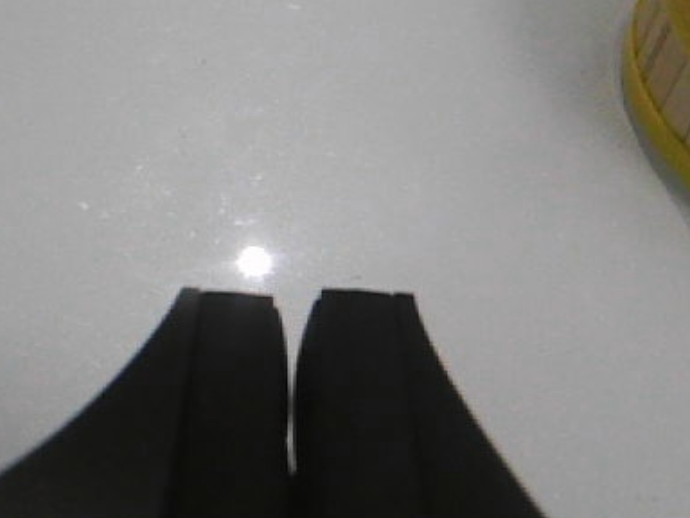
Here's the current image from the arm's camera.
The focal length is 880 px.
depth from camera for the point at (495,495)
[inches] Reply in plain English. -> Approximately 3.3 inches.
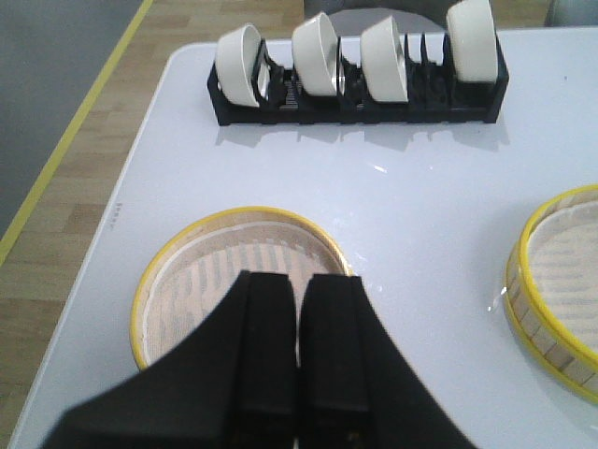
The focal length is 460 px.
depth from camera for the point at (268,156)
[inches] Reply in plain English. -> Approximately 25.6 inches.
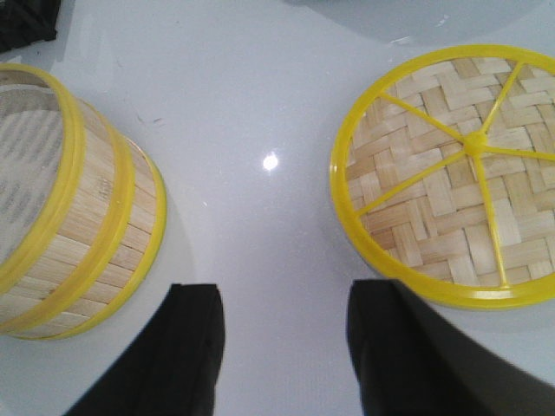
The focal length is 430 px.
depth from camera for the point at (352,272)
[inches] Reply in plain English. -> Approximately 13.9 inches.
